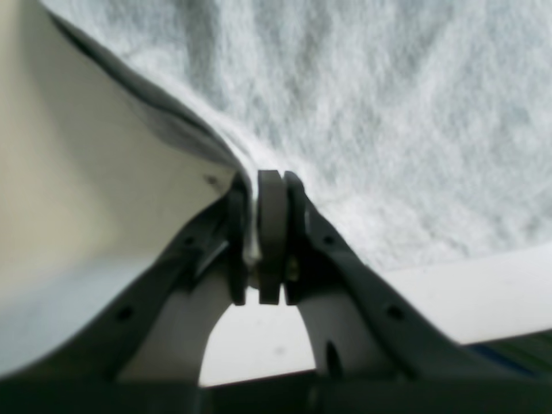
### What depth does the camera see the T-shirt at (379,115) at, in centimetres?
about 14.5 cm

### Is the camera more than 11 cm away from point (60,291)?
yep

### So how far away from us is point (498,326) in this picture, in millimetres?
about 171 mm

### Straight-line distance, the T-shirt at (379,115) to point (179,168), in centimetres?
about 9.5 cm

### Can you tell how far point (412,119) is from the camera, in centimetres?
about 14.7 cm

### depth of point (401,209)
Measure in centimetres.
about 14.9 cm

